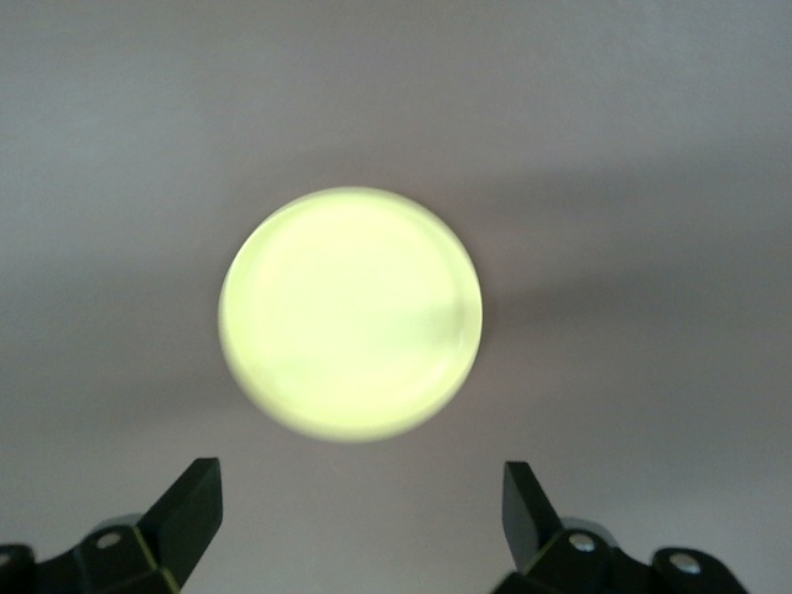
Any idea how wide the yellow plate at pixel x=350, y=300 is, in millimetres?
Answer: 189 millimetres
